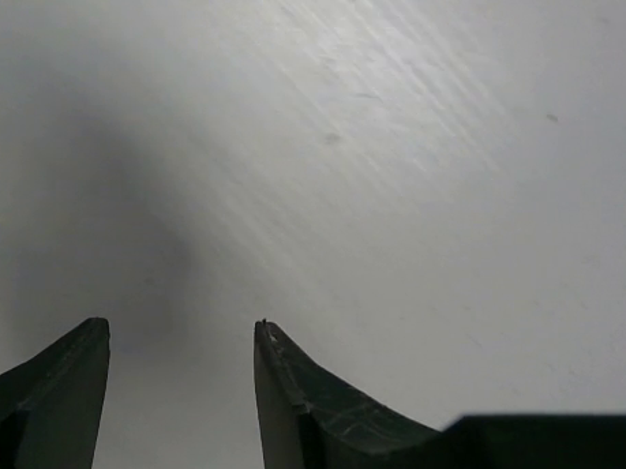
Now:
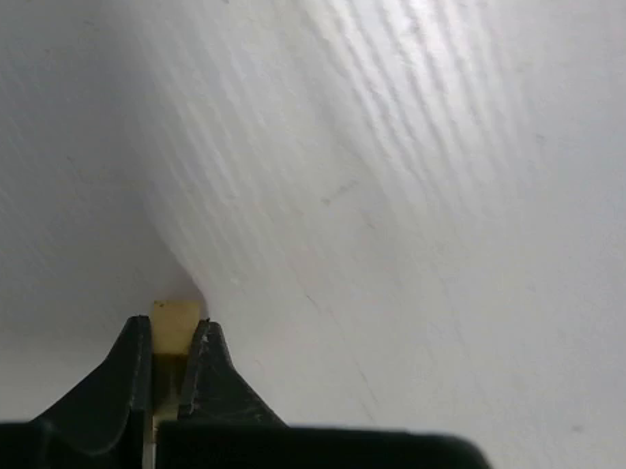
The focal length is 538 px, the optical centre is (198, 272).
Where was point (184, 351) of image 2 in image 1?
on the gripper
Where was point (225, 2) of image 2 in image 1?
out of view
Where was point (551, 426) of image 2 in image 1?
[301, 139]
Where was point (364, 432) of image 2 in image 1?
on the gripper
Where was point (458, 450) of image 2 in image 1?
on the gripper
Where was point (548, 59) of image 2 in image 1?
out of view
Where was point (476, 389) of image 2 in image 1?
[204, 118]
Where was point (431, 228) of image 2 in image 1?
out of view
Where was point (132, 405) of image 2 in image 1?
on the gripper
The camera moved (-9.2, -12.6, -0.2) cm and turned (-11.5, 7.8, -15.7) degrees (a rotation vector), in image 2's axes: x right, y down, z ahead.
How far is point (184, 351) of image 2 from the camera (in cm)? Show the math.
Match in image 1: it moves with the camera, so can't triangulate
Depth by eye ≈ 13.2 cm
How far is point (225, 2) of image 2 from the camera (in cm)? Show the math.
Match in image 1: out of view, so can't triangulate
Depth by eye ≈ 11.3 cm
